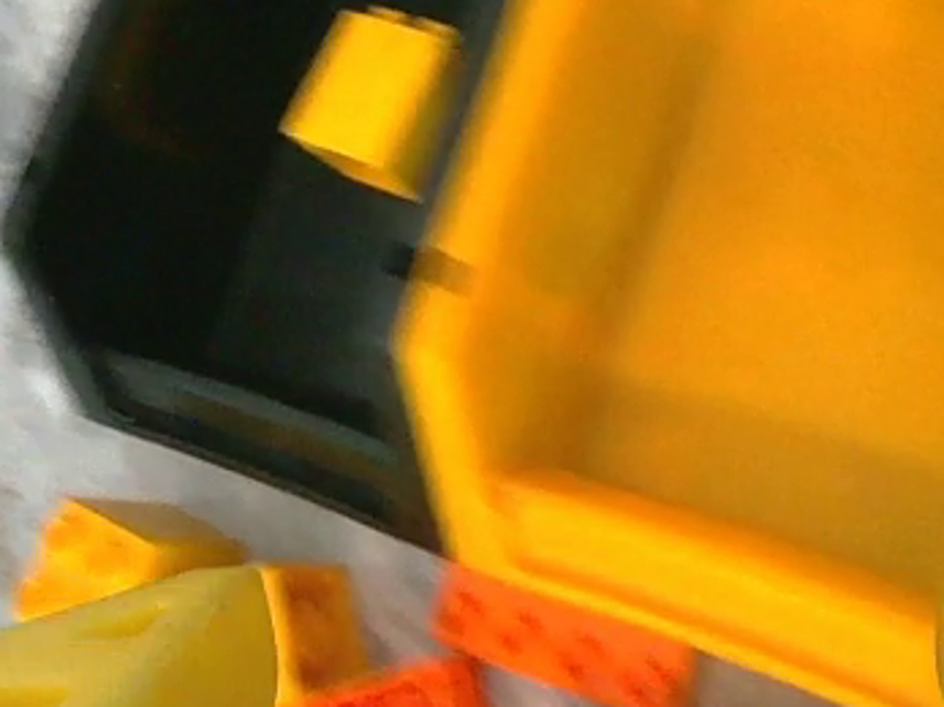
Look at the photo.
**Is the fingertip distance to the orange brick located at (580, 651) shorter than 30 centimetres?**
Yes

